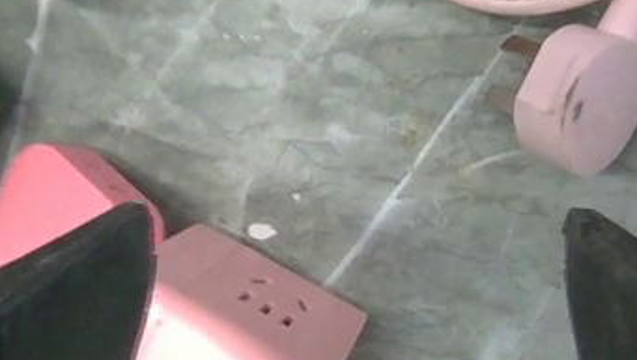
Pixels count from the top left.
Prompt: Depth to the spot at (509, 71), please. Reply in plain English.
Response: Seen from the camera, the spot at (509, 71) lies at a depth of 22.8 centimetres.

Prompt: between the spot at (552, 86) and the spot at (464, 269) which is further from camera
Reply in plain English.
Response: Of the spot at (552, 86) and the spot at (464, 269), the more distant from the viewpoint is the spot at (464, 269).

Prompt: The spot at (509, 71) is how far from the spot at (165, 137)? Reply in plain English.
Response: distance from the spot at (165, 137) to the spot at (509, 71) is roughly 10.6 centimetres

